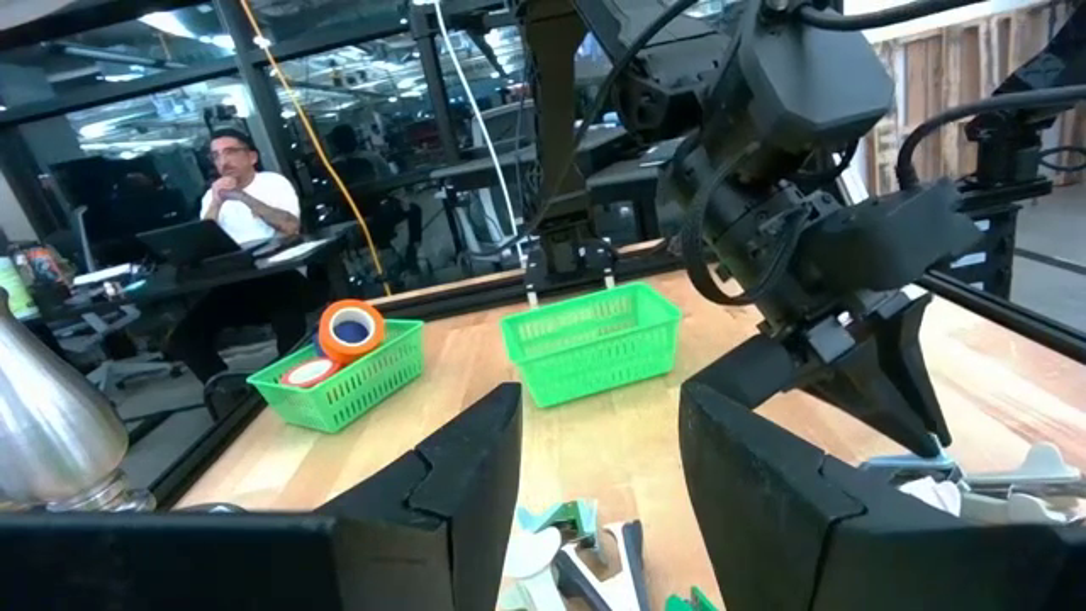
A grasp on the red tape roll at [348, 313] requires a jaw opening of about 6.3 cm.
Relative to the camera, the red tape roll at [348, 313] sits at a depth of 56.4 cm.
